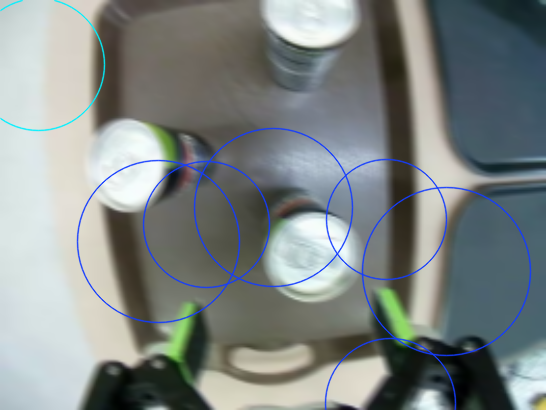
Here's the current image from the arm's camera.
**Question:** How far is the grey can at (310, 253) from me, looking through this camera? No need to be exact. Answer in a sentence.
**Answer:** The grey can at (310, 253) lies at roughly 17 centimeters from the camera.

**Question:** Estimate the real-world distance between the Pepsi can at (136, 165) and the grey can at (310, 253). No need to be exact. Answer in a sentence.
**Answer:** The real-world distance between the Pepsi can at (136, 165) and the grey can at (310, 253) is approximately 11 centimeters.

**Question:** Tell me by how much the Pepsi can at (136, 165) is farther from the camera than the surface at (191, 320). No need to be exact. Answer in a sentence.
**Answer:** The Pepsi can at (136, 165) is more remote from the camera than the surface at (191, 320) by 4 centimeters.

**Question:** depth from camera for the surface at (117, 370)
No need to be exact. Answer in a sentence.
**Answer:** In this image, the depth of the surface at (117, 370) is roughly 8 centimeters.

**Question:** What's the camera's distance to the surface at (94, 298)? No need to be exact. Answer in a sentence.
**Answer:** The distance between the lens and the surface at (94, 298) is 30 centimeters.

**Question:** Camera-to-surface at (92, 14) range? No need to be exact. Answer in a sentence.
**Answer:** The surface at (92, 14) has a depth from the camera of 23 centimeters.

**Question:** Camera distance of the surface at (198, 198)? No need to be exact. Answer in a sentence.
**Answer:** The distance from the camera to the surface at (198, 198) is 28 centimeters.

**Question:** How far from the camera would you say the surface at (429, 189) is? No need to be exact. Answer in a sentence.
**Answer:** The camera sees the surface at (429, 189) at a depth of 28 centimeters.

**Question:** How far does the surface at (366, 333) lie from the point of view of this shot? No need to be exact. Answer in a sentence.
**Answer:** The camera is separated from the surface at (366, 333) by 31 centimeters.

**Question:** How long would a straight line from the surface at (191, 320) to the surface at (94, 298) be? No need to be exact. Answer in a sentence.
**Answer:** Between the surface at (191, 320) and the surface at (94, 298), the distance is 26 centimeters.

